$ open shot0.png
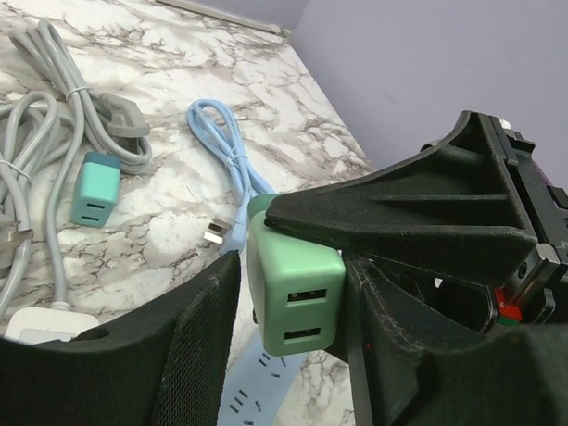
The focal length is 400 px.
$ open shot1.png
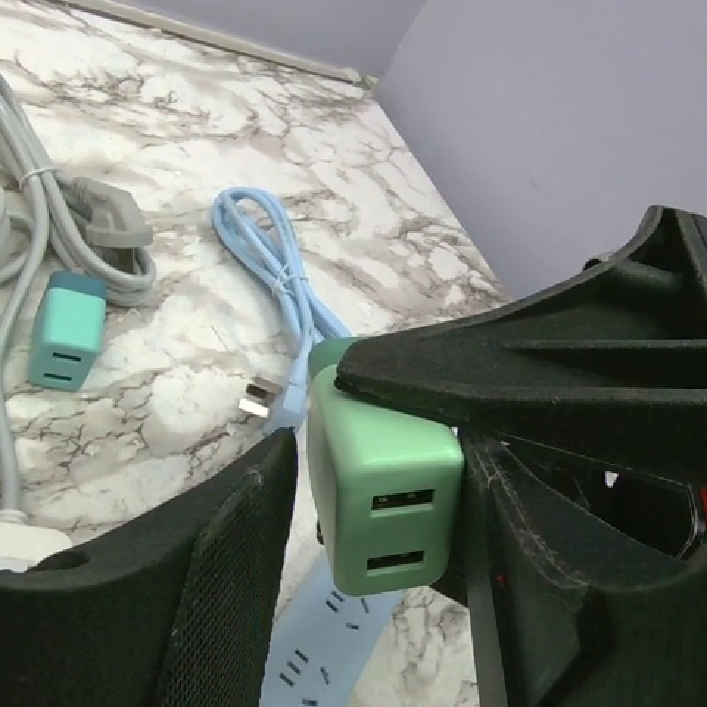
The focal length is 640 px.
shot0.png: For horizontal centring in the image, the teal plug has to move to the right.
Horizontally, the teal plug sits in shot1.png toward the left.
